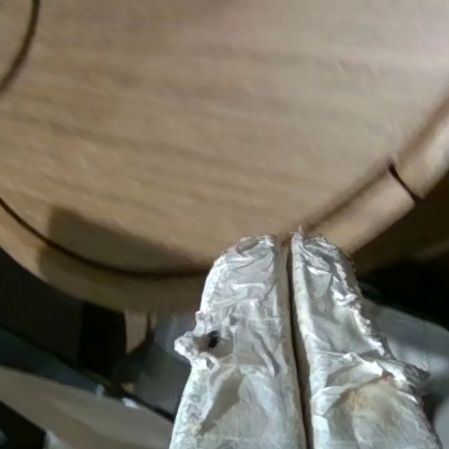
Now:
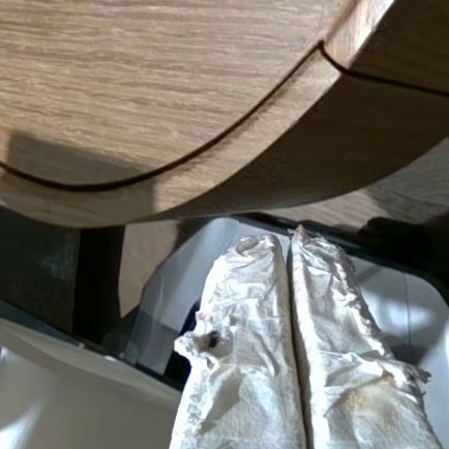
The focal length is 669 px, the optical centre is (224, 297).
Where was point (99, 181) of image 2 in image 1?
[150, 268]
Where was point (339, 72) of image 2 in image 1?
[413, 201]
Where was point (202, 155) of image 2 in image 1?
hidden
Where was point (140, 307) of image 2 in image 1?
[151, 339]
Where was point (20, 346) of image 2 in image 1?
[62, 424]
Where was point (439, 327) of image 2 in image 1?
out of view
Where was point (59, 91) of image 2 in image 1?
[108, 175]
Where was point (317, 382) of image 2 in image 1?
on the gripper
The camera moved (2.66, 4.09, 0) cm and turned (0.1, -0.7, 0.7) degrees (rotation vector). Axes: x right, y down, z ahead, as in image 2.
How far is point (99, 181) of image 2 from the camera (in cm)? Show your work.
Match in image 1: (150, 268)
Lens distortion: small
With the camera's turn undone = (150, 268) rotated by (-0.1, 0.7, -0.7) degrees = (158, 270)
Disparity in y = 270 - 181 = 89 px
Pixels from centre = 270 - 297 = -27 px
Depth = (focal length · move down - pixels from centre · move ahead) / disparity = (669 · 4.09 - (-27) · 0) / 89 = (2736.21 - 0) / 89 = 2736.21 / 89 = 30.7 cm
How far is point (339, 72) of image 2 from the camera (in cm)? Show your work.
Match in image 1: (413, 201)
Lens distortion: small
With the camera's turn undone = (413, 201) rotated by (-0.1, 0.7, -0.7) degrees = (421, 199)
Disparity in y = 199 - 72 = 127 px
Pixels from centre = 199 - 297 = -98 px
Depth = (focal length · move down - pixels from centre · move ahead) / disparity = (669 · 4.09 - (-98) · 0) / 127 = (2736.21 - 0) / 127 = 2736.21 / 127 = 21.5 cm
